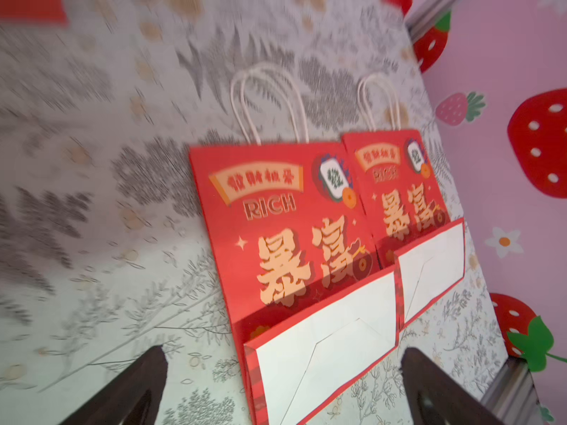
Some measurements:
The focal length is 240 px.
Please compute the straight-line distance between the spot at pixel (276, 402) and the spot at pixel (219, 250). Report lengths in centimeters. Reply in plain English.
Answer: Measured point to point, the spot at pixel (276, 402) and the spot at pixel (219, 250) are 13.7 centimeters apart.
What's the distance from my viewpoint to the spot at pixel (200, 397) (centimeters)? Reply in plain English.
Answer: As far as I can tell, the spot at pixel (200, 397) is 19.0 centimeters from the camera.
Quick check: how far is the spot at pixel (105, 100) from the spot at pixel (544, 180) (centimeters)? Reply in plain English.
Answer: Straight-line distance, the spot at pixel (105, 100) to the spot at pixel (544, 180): 63.4 centimeters.
